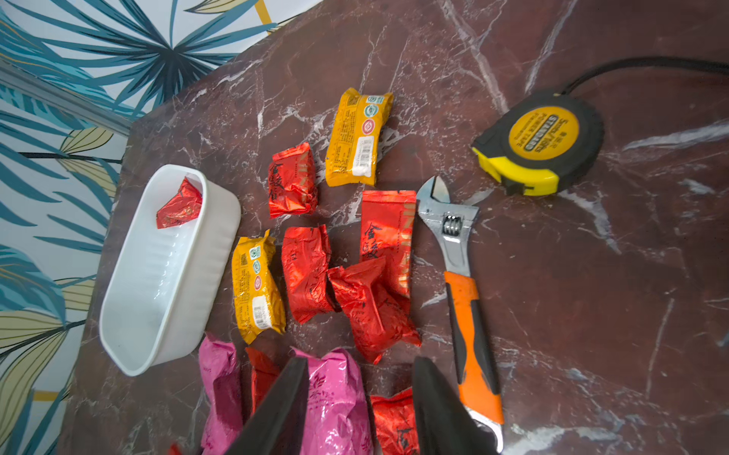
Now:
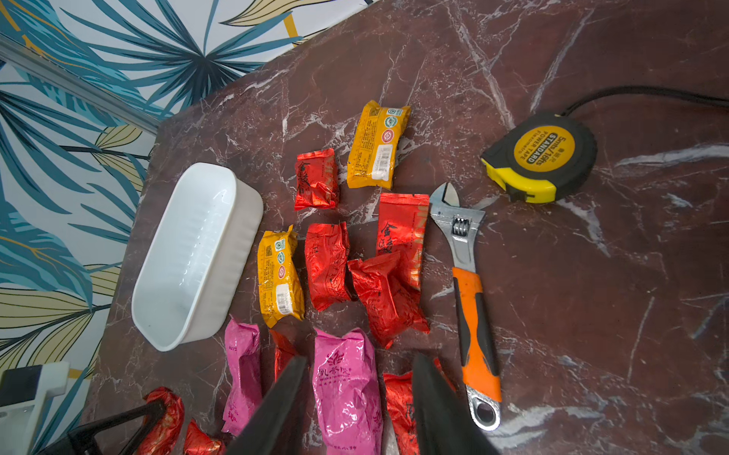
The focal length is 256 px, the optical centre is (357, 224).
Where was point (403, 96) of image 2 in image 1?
[385, 82]
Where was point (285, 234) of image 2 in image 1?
[261, 241]
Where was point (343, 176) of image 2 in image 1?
[322, 174]
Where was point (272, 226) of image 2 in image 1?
[250, 231]
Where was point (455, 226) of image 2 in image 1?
[445, 225]
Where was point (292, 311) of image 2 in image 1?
[271, 325]
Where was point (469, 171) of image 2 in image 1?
[459, 163]
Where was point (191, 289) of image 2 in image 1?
[164, 304]
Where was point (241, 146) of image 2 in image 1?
[215, 144]
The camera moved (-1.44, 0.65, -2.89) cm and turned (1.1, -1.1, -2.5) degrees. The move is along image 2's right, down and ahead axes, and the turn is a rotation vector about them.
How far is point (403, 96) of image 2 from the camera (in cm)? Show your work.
In image 1: (385, 82)
Lens distortion: small, but non-square pixels can throw off triangulation
Depth ≈ 33.8 cm
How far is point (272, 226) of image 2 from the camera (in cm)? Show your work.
In image 1: (250, 231)
Lens distortion: small
With the camera's turn undone = (250, 231) rotated by (-1.1, 1.1, 2.5) degrees = (255, 231)
Parallax in x = 255 - 272 = -17 px
Pixels from centre = 255 - 357 = -102 px
Depth = (focal length × move right - pixels from centre × move ahead) / parallax = (256 × (-1.44) - (-102) × (-2.89)) / (-17) = (-368.64 - 294.78) / (-17) = -663.42 / (-17) = 39.0 cm
